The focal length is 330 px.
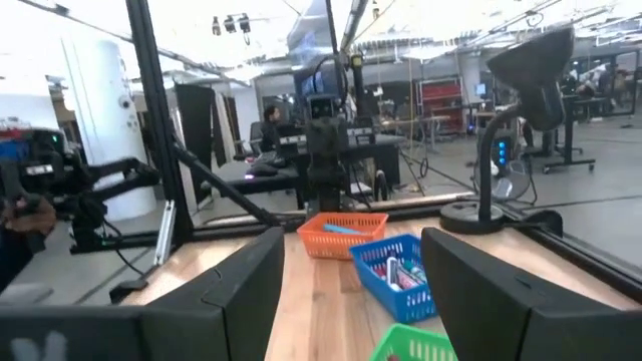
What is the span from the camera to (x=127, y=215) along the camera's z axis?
4.01m

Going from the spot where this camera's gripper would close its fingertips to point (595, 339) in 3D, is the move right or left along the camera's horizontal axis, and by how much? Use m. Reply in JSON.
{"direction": "right", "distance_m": 0.028}

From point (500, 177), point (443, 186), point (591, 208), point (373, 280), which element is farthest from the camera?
point (443, 186)

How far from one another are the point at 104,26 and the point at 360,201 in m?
4.57

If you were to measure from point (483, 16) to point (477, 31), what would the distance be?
200 millimetres

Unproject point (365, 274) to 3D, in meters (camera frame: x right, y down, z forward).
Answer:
(0.059, 0.131, 0.466)

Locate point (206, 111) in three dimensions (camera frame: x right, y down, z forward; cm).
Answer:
(-127.3, -76.0, 350.4)

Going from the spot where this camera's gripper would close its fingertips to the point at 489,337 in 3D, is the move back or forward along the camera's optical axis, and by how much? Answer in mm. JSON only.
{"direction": "back", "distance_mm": 39}

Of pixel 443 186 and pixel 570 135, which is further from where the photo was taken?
pixel 570 135

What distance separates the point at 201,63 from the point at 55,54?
1.54 m

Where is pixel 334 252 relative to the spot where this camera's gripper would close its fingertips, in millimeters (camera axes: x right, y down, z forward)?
(8, 110, 491)

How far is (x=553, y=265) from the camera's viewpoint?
1.636 feet

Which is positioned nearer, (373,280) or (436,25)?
(373,280)

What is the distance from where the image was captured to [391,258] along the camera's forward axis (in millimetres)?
494

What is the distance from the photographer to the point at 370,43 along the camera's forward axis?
4.46 metres

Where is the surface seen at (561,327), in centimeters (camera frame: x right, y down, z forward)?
(3.8, 2.3, 5.1)

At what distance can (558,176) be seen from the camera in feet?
12.70

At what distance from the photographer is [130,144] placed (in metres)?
3.73

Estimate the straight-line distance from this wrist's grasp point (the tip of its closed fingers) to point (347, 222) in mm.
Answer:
594

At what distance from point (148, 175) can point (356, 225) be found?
1.689ft

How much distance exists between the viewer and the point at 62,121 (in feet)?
13.12

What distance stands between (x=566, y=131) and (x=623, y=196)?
1.48 meters

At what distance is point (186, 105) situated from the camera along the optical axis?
3393mm

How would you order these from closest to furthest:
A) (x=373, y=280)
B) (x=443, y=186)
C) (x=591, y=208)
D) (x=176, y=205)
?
(x=373, y=280) → (x=176, y=205) → (x=591, y=208) → (x=443, y=186)

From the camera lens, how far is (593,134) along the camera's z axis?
4.73m

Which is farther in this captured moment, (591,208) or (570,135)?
(570,135)

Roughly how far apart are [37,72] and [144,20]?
441.1 cm
